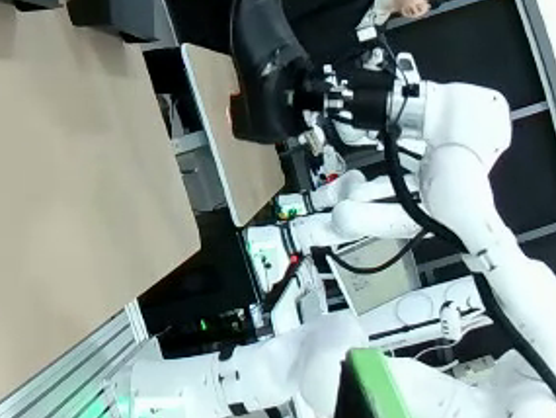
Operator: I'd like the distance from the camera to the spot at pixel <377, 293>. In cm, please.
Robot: 336.5
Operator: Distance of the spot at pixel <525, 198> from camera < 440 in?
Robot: yes
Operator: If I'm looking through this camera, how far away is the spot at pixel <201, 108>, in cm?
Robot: 215.6
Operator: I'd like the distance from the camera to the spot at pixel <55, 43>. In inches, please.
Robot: 35.8
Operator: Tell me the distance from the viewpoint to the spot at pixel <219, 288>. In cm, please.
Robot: 228.9
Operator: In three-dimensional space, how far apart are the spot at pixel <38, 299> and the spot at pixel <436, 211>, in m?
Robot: 0.551
